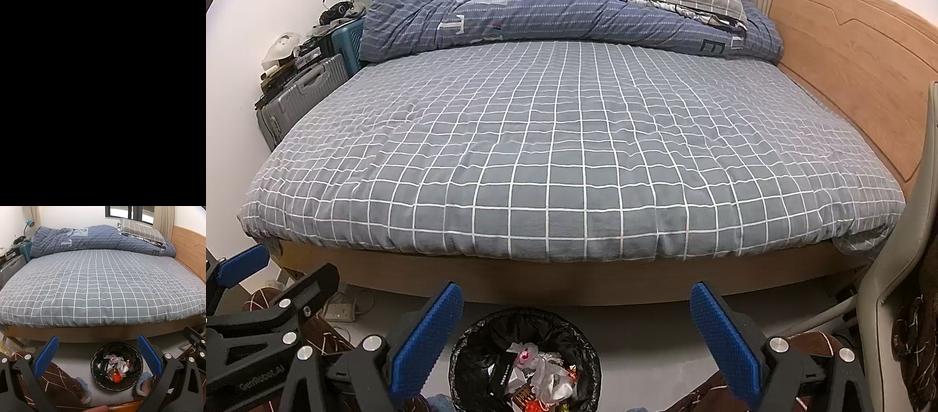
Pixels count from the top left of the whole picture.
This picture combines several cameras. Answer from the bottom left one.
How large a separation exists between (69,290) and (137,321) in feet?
1.00

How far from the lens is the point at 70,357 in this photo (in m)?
0.68

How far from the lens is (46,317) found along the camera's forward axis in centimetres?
34.0

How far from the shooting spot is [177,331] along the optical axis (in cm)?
83.4

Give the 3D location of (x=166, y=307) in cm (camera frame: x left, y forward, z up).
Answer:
(-29.2, 37.6, 0.6)

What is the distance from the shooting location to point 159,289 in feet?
1.44

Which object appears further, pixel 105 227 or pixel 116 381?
pixel 105 227

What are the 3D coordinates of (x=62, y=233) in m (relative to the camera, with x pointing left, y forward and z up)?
(0.479, 0.860, 0.935)

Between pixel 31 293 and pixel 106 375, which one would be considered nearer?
pixel 31 293

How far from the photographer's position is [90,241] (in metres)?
0.88

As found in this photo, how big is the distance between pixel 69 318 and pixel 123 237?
1.07 meters

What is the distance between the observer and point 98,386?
1.757 ft

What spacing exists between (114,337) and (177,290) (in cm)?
47.3

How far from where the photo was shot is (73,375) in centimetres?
58.1

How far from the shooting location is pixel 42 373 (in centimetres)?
5.9

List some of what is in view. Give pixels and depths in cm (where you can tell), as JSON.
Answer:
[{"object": "black liner", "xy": [136, 366], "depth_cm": 45.9}, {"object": "grey checked sheet", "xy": [98, 285], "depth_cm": 44.1}, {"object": "blue duvet", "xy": [95, 239], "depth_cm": 86.6}, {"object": "wooden headboard", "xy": [196, 258]}]

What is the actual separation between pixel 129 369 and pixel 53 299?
59.3 centimetres

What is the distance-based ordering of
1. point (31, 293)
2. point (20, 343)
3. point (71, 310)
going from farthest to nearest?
point (20, 343) → point (31, 293) → point (71, 310)
